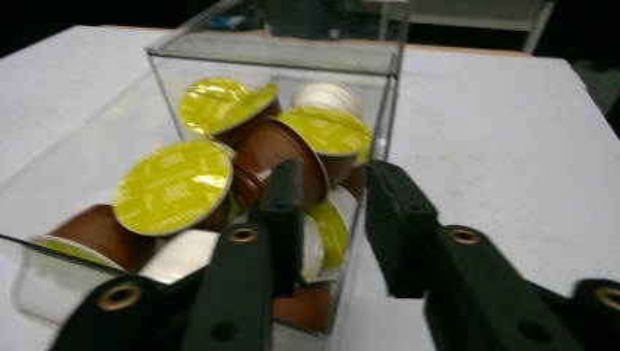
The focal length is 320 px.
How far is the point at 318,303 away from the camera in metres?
0.14

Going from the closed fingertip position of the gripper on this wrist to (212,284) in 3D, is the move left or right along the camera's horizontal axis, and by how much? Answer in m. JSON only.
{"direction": "left", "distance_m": 0.026}

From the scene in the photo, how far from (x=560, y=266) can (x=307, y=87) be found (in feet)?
0.66

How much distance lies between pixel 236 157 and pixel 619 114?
1.38 metres

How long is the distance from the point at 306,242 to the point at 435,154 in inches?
6.89

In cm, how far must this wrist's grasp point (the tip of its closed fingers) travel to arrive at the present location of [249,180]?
4.4

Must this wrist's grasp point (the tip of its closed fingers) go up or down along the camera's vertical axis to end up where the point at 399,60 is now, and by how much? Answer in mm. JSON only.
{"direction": "up", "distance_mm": 68}

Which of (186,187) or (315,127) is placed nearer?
(186,187)

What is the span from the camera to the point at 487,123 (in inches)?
12.39

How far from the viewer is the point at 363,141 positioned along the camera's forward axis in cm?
17.0

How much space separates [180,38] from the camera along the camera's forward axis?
21.8 centimetres

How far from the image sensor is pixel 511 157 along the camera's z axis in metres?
0.28

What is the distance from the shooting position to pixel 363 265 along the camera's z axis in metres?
0.21

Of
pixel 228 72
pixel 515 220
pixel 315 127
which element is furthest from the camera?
pixel 515 220

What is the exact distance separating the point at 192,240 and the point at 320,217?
86 millimetres

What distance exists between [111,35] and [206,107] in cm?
45.6

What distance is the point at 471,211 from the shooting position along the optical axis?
0.776 ft

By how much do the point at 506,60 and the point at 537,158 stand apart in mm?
201

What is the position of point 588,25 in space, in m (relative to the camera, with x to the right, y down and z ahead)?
(1.533, -0.822, 1.738)

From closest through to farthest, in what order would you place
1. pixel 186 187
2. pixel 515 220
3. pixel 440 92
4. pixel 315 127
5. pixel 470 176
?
pixel 186 187 → pixel 315 127 → pixel 515 220 → pixel 470 176 → pixel 440 92

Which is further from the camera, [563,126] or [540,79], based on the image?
[540,79]

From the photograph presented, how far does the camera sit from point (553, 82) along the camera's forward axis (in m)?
0.37

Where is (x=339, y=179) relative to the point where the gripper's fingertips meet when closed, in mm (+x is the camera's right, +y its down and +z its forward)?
(8, -4, 63)

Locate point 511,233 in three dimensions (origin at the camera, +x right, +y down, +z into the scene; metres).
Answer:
(0.141, 0.041, 0.221)

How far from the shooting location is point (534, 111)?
0.33 meters

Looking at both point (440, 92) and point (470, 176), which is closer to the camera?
point (470, 176)

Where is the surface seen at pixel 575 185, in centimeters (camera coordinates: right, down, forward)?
(21.3, 0.8, 25.2)
